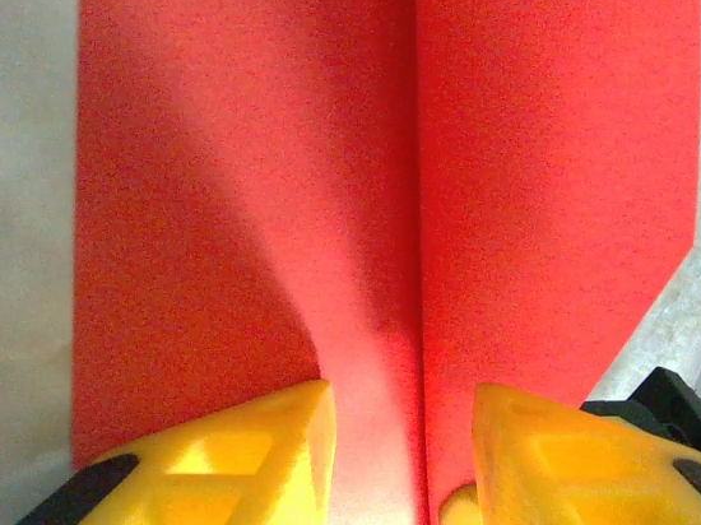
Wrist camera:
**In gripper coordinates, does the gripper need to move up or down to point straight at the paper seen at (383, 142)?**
up

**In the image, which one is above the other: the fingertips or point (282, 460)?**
the fingertips

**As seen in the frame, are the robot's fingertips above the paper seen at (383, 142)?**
no

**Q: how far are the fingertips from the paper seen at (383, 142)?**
4.9 cm

